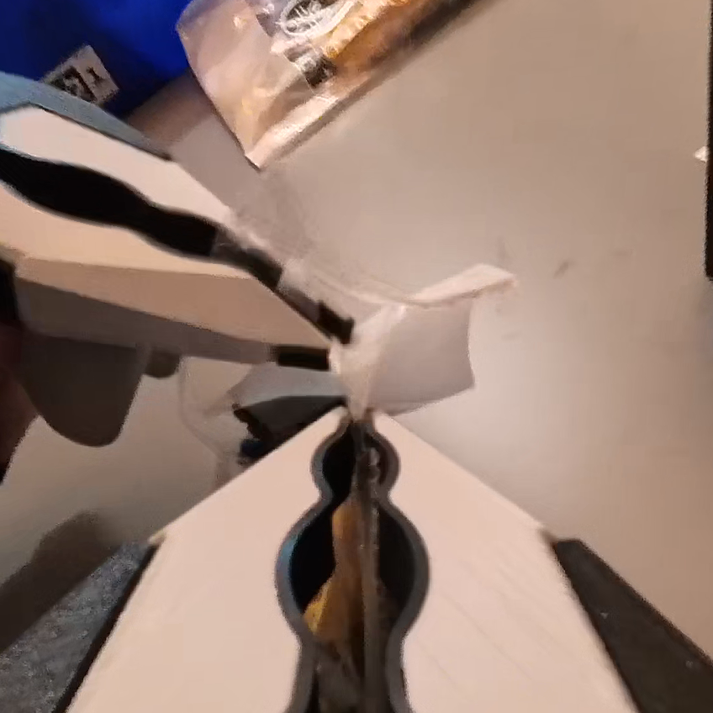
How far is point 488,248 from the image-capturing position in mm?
269

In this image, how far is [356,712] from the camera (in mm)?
167

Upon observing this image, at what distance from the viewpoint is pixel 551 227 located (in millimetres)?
264

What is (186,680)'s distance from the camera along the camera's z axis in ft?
0.230

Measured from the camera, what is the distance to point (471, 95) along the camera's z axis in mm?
345

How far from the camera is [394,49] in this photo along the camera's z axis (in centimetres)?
39.9

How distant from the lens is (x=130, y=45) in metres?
0.476
